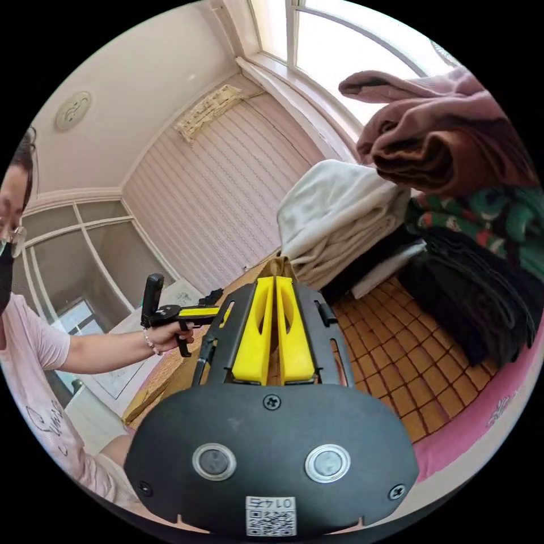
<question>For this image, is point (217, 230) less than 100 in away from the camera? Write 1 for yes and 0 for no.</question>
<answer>1</answer>
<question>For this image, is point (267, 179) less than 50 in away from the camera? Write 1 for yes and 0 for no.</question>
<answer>0</answer>
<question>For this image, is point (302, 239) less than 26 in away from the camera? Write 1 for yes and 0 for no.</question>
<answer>1</answer>
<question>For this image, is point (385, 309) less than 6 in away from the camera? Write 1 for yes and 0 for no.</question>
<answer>0</answer>
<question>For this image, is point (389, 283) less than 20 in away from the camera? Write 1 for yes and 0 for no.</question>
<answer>1</answer>
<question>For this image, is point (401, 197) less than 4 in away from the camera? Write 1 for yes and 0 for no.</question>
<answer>0</answer>
